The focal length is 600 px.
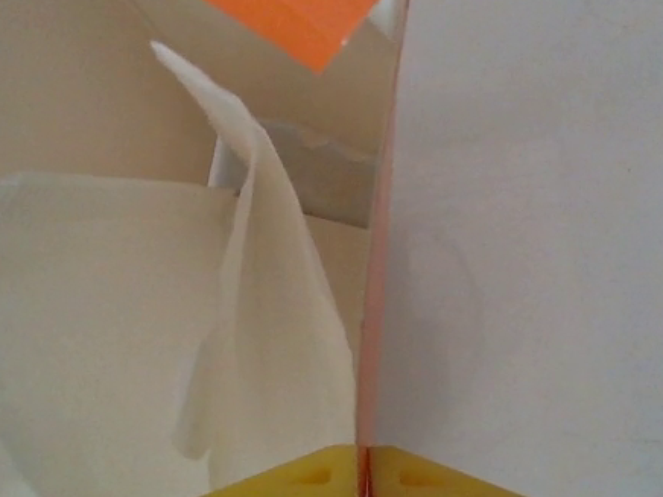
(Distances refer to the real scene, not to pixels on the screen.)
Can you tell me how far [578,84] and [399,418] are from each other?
117 millimetres

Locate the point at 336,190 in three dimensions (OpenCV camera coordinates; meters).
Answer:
(0.002, -0.018, 0.185)

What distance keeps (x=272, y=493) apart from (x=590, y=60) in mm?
165

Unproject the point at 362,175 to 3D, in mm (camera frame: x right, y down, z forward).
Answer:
(10, -22, 185)

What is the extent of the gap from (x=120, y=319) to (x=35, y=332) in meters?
0.028

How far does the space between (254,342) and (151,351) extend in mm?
36

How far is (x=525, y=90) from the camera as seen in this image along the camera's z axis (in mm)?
183

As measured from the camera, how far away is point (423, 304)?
0.183 meters

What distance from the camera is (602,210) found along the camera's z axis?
0.593ft

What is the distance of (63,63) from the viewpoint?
195 mm

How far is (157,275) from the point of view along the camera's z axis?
0.606 ft

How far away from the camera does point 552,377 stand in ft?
0.592

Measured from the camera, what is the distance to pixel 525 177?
0.597ft

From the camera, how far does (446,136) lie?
0.183 m

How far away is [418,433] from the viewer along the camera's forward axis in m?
0.182

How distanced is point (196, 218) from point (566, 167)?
0.115 meters

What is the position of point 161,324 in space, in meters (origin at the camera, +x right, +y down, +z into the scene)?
(-0.051, 0.023, 0.183)

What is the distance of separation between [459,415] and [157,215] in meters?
0.112
